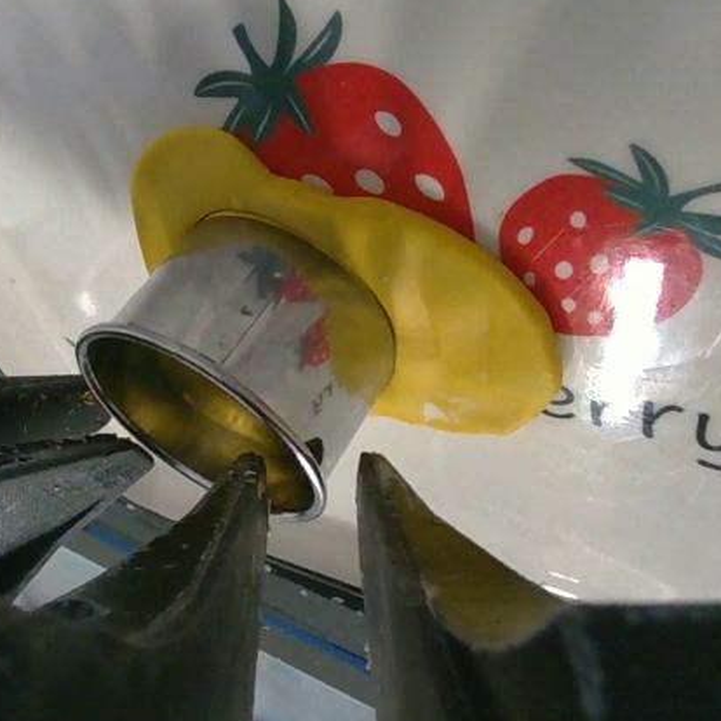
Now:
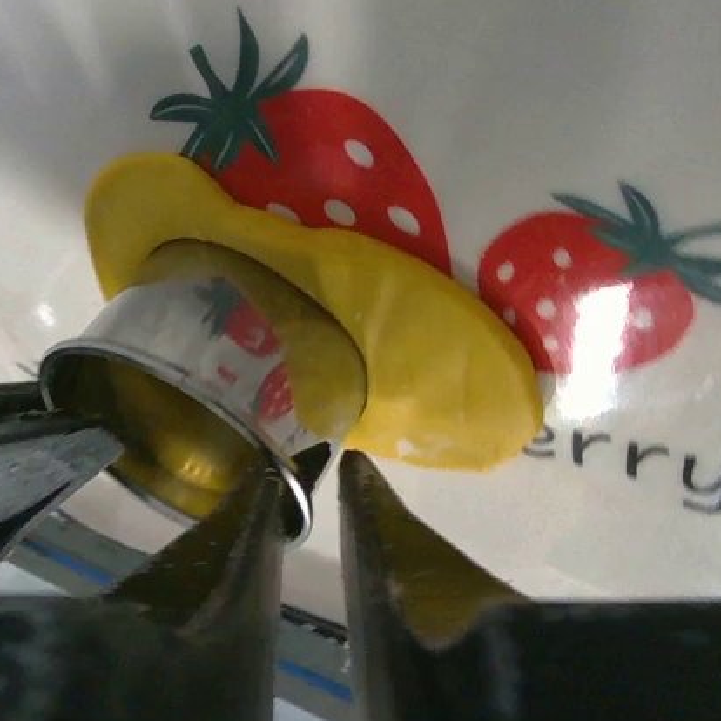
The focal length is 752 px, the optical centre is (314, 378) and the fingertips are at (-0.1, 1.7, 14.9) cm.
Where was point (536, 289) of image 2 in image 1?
[554, 251]
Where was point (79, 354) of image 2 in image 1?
[111, 338]
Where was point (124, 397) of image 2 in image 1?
[156, 375]
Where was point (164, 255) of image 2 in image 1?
[206, 227]
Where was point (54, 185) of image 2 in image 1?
[103, 162]
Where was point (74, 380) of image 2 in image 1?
[109, 361]
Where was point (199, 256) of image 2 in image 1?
[237, 229]
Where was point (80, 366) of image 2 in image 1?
[113, 349]
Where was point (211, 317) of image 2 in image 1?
[244, 289]
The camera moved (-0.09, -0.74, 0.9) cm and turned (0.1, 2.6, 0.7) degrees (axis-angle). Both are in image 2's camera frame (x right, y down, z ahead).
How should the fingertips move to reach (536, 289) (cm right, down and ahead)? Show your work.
Match in image 1: (554, 251)
Lens distortion: small
Corrected for the turn = (554, 251) rotated by (-0.1, -2.6, -0.7) degrees = (515, 251)
Shift in y = 251 - 289 = -38 px
Pixels from centre = 251 - 378 = -127 px
Depth = (focal length × move down - pixels from centre × move ahead) / shift = (752 × (-0.74) - (-127) × 0.9) / (-38) = (-556.48 - (-114.3)) / (-38) = -442.18 / (-38) = 11.6 cm
Right of the camera = (x - centre x) × depth / focal length = (536 - 314) × 11.6 / 752 = 3.4 cm
Down from the camera = (y - centre y) × depth / focal length = (289 - 378) × 11.6 / 752 = -1.4 cm
From the fingertips = (right, down, depth) - fingertips = (3.4, -1.4, 11.6) - (-0.1, 1.7, 14.9) = (3.5, -3.1, -3.3) cm
Between the fingers? no
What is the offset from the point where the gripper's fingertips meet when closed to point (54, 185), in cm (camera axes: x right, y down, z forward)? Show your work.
Match in image 1: (103, 162)
Lens distortion: small
Corrected for the turn = (103, 162) rotated by (-0.1, -2.6, -0.7) degrees = (63, 163)
Shift in y = 163 - 185 = -22 px
Pixels from centre = 163 - 378 = -215 px
Depth = (focal length × move down - pixels from centre × move ahead) / shift = (752 × (-0.74) - (-215) × 0.9) / (-22) = (-556.48 - (-193.5)) / (-22) = -362.98 / (-22) = 16.5 cm
Right of the camera = (x - centre x) × depth / focal length = (54 - 314) × 16.5 / 752 = -5.7 cm
Down from the camera = (y - centre y) × depth / focal length = (185 - 378) × 16.5 / 752 = -4.2 cm
From the fingertips = (right, down, depth) - fingertips = (-5.7, -4.2, 16.5) - (-0.1, 1.7, 14.9) = (-5.6, -5.9, 1.6) cm
Between the fingers? no
